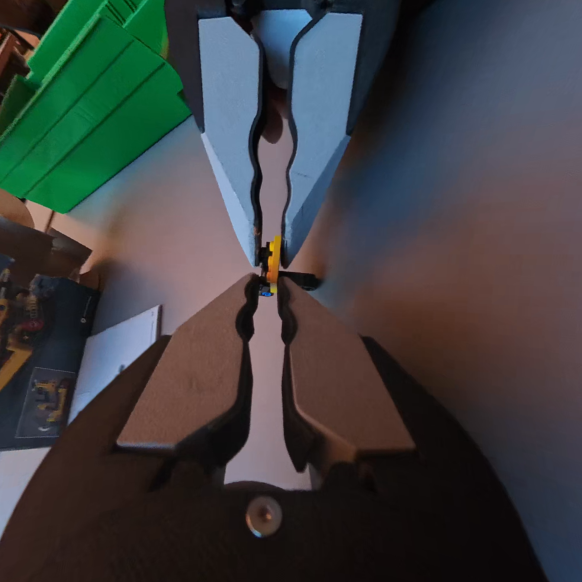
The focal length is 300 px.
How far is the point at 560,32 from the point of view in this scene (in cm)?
15.9

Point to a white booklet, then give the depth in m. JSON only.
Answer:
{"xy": [119, 356], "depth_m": 0.233}

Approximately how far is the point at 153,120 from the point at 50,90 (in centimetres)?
9.0

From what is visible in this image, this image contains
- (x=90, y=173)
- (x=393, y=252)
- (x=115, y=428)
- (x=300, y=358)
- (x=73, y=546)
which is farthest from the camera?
(x=90, y=173)

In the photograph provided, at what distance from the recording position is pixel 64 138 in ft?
1.039

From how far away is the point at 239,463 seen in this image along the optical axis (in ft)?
0.501

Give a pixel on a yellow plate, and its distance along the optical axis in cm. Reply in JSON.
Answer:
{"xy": [274, 257], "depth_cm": 13.9}

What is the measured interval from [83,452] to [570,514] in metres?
0.140

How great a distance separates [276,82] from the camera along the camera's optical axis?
0.526ft

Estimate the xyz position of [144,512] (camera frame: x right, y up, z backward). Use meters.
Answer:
(-0.025, -0.037, -0.046)

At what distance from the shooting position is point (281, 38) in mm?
144

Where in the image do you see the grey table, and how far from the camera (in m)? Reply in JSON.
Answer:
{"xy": [471, 220], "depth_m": 0.145}

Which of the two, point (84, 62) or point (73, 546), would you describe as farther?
point (84, 62)

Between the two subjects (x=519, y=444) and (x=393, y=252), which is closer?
(x=519, y=444)

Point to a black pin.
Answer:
[301, 278]

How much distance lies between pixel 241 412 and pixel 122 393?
0.101ft

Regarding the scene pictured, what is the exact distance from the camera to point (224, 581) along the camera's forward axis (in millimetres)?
40

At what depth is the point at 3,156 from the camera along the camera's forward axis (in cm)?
32.1

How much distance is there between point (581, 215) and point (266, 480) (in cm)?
17.5

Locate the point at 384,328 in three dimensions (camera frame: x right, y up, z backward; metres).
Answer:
(0.043, -0.019, -0.145)

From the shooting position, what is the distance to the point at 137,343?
0.747 feet
